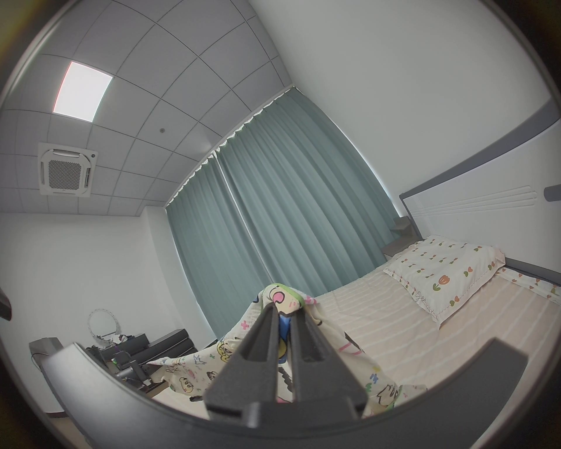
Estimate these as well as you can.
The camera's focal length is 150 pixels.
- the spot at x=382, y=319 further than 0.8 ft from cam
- yes
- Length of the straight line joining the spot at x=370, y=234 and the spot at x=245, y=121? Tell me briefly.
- Approximately 7.6 ft.
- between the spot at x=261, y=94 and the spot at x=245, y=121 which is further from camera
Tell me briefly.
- The spot at x=245, y=121, it's more distant.
